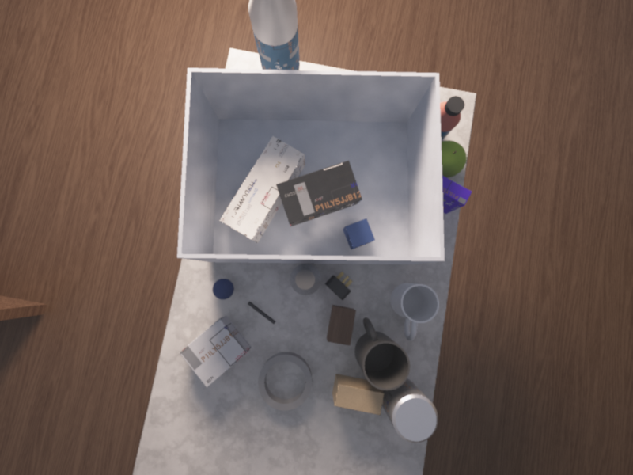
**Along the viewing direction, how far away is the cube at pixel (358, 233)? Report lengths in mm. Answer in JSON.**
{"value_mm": 651}

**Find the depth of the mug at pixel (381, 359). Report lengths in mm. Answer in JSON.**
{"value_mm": 668}

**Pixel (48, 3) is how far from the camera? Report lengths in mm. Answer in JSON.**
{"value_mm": 1455}

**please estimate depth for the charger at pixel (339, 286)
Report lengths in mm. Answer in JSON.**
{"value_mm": 646}

